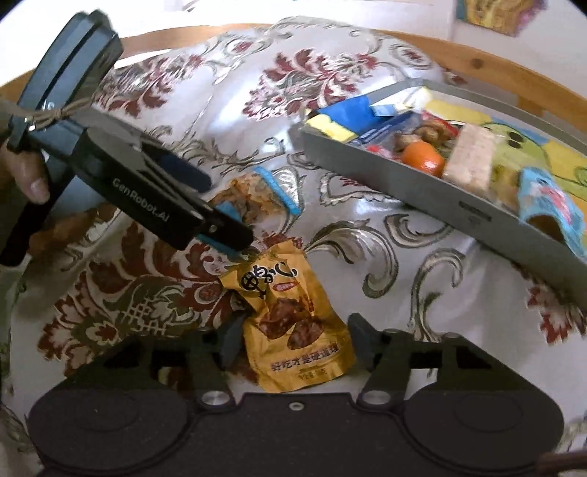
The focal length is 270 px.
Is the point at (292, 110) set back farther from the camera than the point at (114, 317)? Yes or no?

Yes.

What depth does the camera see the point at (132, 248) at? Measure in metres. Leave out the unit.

0.179

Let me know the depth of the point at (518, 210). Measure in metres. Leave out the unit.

0.121

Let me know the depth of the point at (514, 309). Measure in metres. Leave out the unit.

0.125

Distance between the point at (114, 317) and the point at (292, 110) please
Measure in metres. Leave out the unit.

0.268

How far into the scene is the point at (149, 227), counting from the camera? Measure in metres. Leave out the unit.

0.118

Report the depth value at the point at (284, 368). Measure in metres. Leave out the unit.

0.125

